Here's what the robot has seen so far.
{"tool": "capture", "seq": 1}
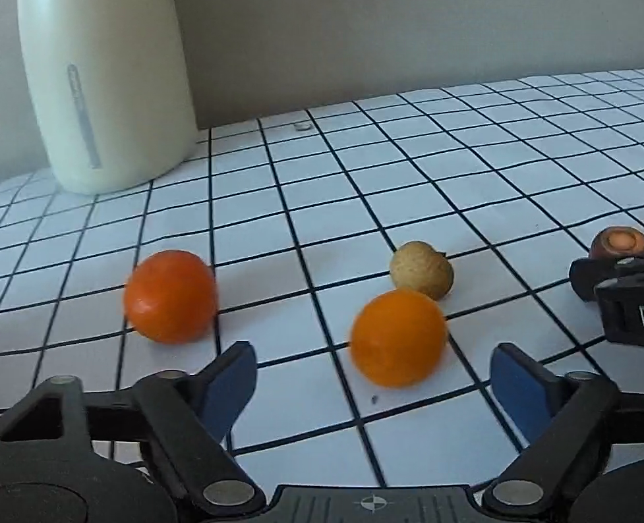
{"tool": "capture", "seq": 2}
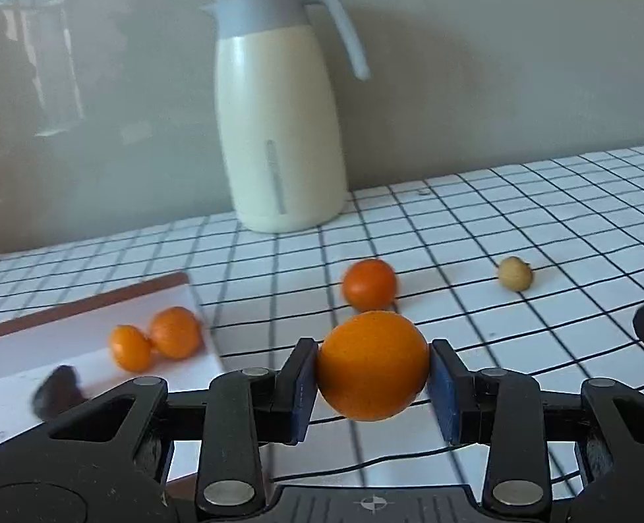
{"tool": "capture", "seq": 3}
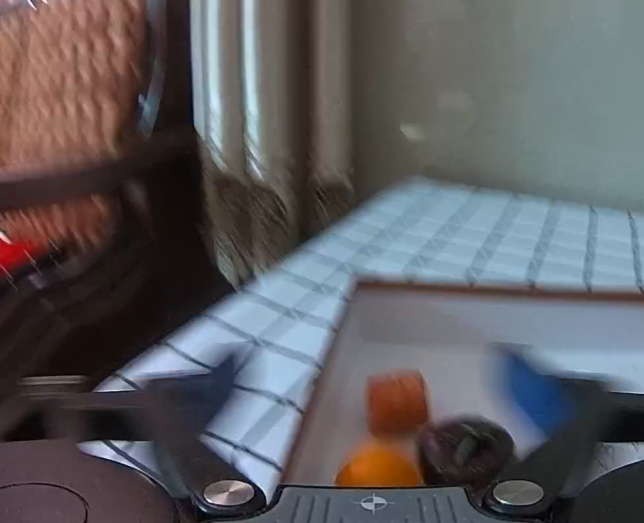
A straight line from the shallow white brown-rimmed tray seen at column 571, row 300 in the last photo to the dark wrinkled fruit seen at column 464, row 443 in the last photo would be 13.0 cm long.
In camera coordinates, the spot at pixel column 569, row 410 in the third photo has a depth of 8.4 cm.
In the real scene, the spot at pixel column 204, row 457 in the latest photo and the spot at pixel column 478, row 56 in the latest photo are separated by 61.2 cm, point to point.
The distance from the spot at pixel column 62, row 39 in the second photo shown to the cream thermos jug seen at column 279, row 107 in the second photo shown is 35.5 cm.
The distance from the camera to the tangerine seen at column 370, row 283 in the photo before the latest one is 35.9 cm.
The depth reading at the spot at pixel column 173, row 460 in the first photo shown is 7.2 cm.
